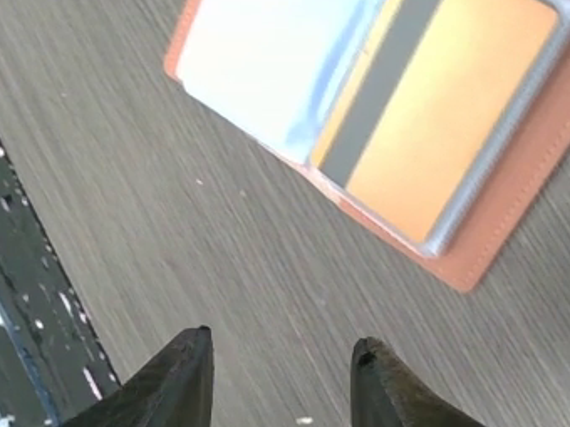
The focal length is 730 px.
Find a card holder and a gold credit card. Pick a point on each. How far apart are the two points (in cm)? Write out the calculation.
Card holder: at (403, 51), depth ≈ 23.6 cm
Gold credit card: at (461, 29), depth ≈ 22.3 cm
Gap in the image plane ≈ 1.6 cm
Depth gap = 23.6 - 22.3 = 1.3 cm
Straight-line distance = √(gap in the image plane² + depth gap²) = √(1.6² + 1.3²) = 2.1 cm
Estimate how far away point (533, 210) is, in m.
0.23
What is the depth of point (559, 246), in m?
0.23
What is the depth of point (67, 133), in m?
0.35
